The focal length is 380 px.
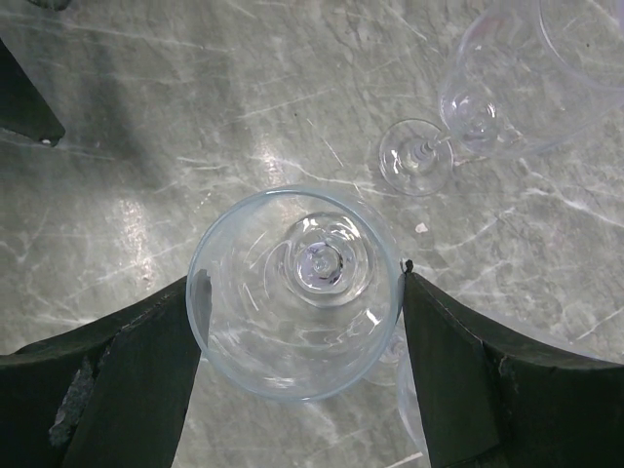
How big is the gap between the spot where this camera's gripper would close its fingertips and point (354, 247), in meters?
0.039

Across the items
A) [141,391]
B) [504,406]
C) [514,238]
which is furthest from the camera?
[514,238]

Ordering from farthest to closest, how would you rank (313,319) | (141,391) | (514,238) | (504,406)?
(514,238) → (313,319) → (141,391) → (504,406)

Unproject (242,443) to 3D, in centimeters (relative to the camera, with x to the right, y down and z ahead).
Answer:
(-6.0, 16.6, 29.8)

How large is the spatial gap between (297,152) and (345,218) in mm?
162

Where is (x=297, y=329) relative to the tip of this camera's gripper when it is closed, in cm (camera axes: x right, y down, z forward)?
(-0.4, 2.5, 2.1)

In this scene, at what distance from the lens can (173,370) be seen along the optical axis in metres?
0.109

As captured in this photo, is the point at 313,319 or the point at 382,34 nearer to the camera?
the point at 313,319

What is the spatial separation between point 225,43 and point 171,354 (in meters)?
0.298

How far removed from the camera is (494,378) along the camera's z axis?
0.068 metres

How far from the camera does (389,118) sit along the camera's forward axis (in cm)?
34.0

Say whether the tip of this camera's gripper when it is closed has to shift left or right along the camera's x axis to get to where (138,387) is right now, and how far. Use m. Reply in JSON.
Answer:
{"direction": "left", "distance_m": 0.037}

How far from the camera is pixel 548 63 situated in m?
0.366

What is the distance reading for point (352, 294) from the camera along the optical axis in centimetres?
17.7

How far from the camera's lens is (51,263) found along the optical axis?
0.293m

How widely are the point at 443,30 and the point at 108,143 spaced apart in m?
0.312

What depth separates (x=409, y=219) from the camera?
333mm

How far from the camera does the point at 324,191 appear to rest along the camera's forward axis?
326mm

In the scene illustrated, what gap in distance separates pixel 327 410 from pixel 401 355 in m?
0.076

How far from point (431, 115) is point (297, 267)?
0.235 metres

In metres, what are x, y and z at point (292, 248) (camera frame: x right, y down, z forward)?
(-0.013, 0.008, 0.177)

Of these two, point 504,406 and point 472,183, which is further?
point 472,183

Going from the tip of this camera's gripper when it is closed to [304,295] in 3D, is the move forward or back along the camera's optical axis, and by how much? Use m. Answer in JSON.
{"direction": "forward", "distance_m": 0.027}

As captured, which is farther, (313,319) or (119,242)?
(119,242)

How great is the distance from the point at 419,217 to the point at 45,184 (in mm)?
306

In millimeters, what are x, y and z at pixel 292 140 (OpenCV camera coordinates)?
(-23, -77, 327)

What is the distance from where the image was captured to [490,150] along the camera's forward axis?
34.9cm
